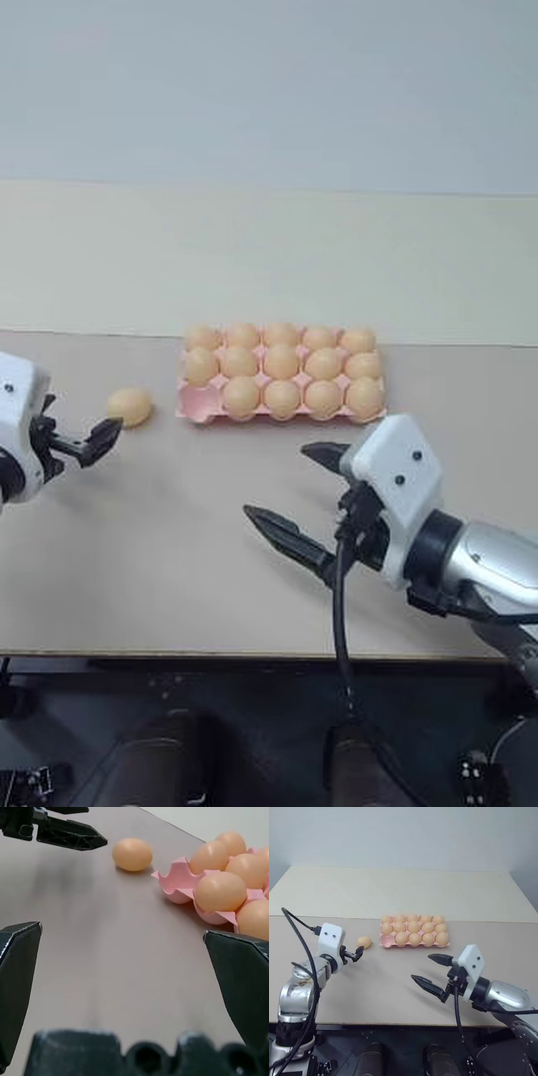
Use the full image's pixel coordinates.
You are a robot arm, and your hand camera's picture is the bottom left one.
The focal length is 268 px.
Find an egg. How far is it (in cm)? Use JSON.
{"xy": [132, 854], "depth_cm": 31.6}
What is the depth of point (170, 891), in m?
0.29
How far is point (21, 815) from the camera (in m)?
0.24
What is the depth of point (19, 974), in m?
0.08
